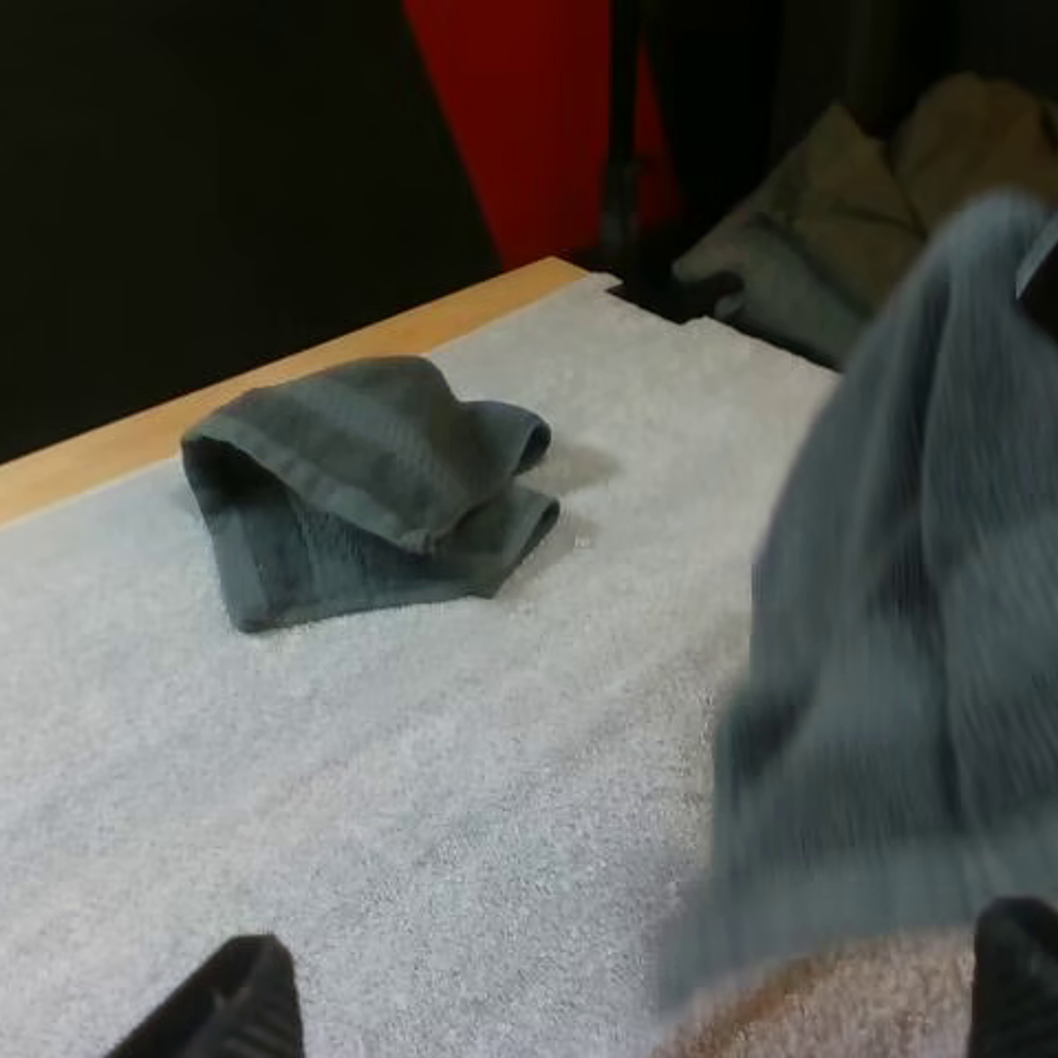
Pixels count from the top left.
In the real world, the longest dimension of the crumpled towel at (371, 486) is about 172 mm.
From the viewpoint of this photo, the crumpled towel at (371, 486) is 595 mm away.
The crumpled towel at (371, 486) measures 121 mm across.
